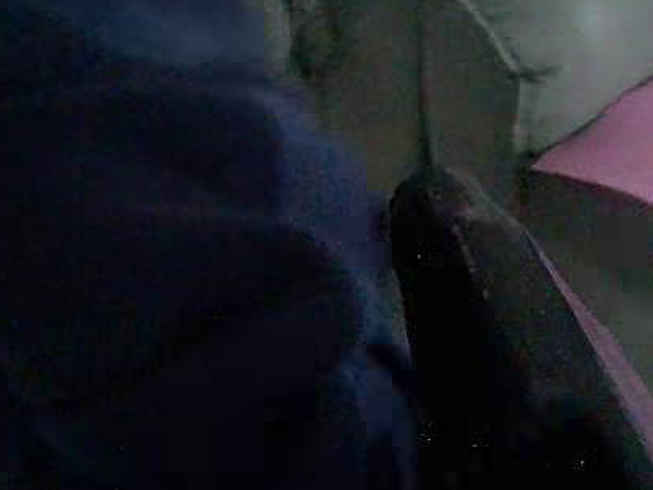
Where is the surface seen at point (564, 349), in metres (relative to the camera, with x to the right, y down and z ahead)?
(0.022, 0.010, 0.066)

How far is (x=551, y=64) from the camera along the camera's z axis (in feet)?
1.507

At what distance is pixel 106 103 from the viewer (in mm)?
71

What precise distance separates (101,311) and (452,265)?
0.127ft

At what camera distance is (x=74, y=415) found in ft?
0.219

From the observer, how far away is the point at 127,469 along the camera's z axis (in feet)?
0.217

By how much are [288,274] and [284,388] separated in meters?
0.011

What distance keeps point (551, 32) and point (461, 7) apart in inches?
3.50

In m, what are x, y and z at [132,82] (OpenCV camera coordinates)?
(-0.023, -0.019, 0.072)

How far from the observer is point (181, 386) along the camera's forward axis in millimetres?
66

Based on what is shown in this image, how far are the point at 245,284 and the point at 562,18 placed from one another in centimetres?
44.7

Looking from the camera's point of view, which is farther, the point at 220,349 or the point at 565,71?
the point at 565,71

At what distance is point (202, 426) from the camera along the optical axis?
0.066 m

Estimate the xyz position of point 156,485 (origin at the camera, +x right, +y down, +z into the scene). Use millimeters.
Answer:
(-17, 24, 66)

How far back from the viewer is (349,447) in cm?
6.9

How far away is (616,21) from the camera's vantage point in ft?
1.484

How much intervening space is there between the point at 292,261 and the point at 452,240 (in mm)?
19

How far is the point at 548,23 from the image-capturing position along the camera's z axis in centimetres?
45.3

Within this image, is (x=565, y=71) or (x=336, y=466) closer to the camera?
(x=336, y=466)

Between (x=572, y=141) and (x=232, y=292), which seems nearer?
(x=232, y=292)
